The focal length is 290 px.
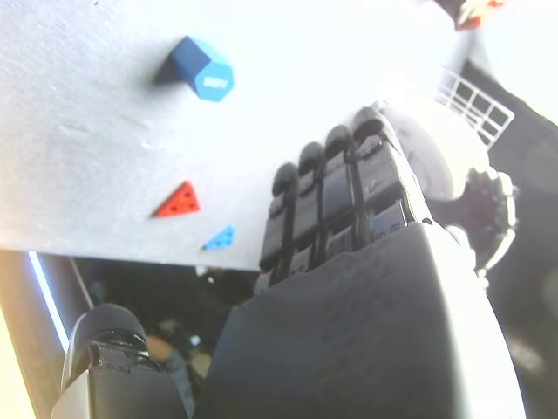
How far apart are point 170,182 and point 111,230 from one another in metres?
0.077

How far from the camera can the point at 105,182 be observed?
24.7cm

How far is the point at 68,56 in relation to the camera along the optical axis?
0.549ft

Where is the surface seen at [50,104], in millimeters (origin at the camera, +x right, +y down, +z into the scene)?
(-158, -76, 179)

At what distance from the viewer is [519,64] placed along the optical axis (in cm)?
48.9

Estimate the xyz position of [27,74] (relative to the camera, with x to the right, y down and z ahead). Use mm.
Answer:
(-157, -86, 161)

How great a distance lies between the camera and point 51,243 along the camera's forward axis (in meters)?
0.254

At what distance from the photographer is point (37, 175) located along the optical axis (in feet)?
0.675

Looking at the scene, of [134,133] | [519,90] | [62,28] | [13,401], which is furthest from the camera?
[519,90]

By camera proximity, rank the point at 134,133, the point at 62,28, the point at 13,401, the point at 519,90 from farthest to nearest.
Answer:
the point at 519,90 > the point at 13,401 > the point at 134,133 > the point at 62,28

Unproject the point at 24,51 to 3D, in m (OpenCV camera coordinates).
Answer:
(-0.151, -0.095, 0.153)

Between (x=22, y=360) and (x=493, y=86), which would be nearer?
(x=22, y=360)

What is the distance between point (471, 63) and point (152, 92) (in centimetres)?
61.1

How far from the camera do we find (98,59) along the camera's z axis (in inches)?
7.02

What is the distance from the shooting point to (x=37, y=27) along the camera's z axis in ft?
0.490

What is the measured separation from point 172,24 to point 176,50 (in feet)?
0.051

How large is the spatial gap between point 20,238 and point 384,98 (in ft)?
1.562

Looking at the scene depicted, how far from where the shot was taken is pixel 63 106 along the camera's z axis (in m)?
0.185

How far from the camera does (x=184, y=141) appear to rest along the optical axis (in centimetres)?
26.9

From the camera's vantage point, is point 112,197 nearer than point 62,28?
No

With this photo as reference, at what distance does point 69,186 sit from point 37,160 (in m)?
0.034

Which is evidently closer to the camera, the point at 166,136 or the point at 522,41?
the point at 166,136

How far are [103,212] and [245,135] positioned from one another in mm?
159
